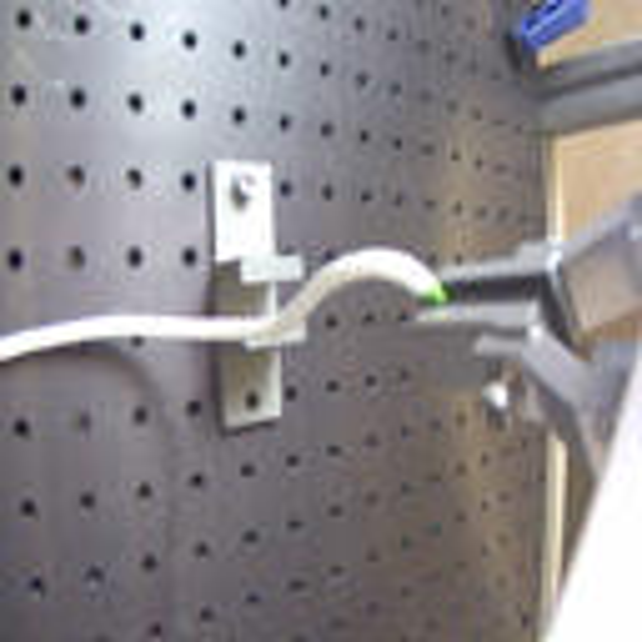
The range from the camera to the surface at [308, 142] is 25 cm.
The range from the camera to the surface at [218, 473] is 23 cm.
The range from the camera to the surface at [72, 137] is 19 cm.
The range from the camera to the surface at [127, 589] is 20 cm.
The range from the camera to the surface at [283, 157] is 25 cm.
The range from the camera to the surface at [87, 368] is 19 cm.
